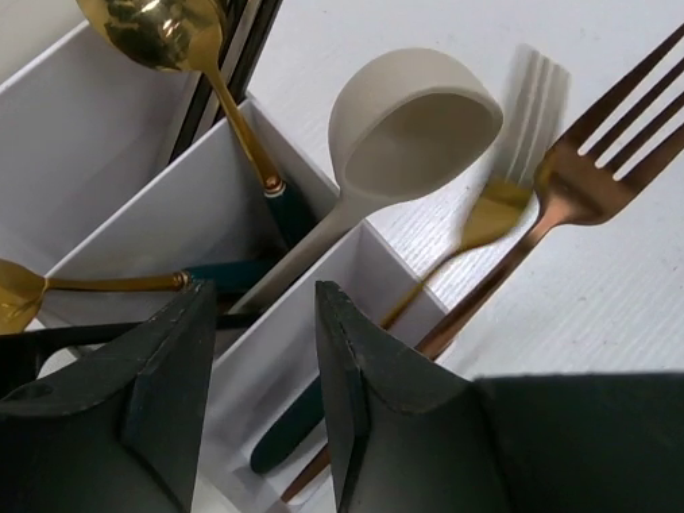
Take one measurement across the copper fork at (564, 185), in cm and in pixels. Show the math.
Physical size ~ 2.4 cm
Edges: (541, 162), (602, 223)
Size in the image = sqrt((602 - 541)**2 + (223 - 162)**2) = 86 px
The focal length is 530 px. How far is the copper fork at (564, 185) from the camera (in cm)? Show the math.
Distance = focal length * physical size / size in the image = 530 * 2.4 / 86 = 14.8 cm
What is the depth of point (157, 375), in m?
0.09
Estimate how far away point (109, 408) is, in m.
0.07
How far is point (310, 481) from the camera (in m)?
0.19
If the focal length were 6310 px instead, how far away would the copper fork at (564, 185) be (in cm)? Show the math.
Distance = focal length * physical size / size in the image = 6310 * 2.4 / 86 = 176.1 cm
